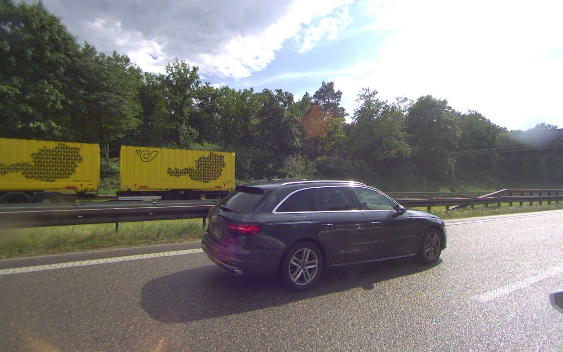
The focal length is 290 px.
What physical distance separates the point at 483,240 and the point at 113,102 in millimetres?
30450

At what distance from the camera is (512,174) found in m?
74.0

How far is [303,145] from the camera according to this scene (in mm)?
49688

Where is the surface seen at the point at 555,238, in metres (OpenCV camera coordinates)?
(7.17, 1.52, 7.62)

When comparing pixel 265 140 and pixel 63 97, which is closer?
pixel 63 97

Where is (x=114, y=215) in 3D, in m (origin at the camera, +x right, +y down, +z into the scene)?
(-3.69, 0.79, 6.30)

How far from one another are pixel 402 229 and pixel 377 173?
1851 inches

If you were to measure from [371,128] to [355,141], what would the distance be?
364cm

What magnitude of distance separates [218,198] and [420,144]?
60189mm

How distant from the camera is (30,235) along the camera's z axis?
6.18 meters

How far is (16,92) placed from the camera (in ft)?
72.7

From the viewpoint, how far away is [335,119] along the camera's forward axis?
158ft

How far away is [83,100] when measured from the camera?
2678cm

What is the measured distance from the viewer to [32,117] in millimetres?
22599

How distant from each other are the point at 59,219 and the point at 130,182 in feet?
44.0

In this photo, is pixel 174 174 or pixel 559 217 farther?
pixel 174 174

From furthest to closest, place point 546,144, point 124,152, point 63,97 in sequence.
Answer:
point 546,144, point 63,97, point 124,152

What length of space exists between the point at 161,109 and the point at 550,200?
51.8 metres

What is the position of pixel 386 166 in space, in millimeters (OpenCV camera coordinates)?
(18154, -1920, 51239)

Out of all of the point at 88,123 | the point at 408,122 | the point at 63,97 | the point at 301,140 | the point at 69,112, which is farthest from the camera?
the point at 408,122

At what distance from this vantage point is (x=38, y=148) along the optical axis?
1585 cm

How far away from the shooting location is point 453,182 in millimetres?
57201

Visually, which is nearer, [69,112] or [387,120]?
[69,112]
